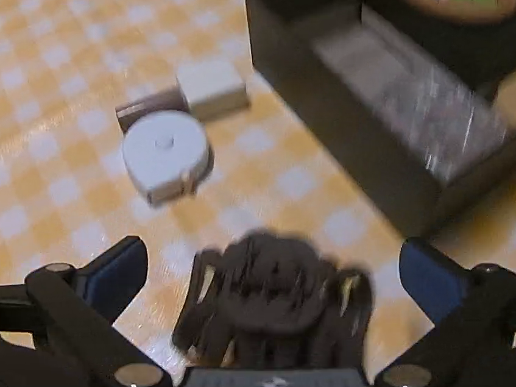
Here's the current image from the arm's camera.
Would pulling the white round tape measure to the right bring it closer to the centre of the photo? Yes.
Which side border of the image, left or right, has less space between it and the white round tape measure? Left.
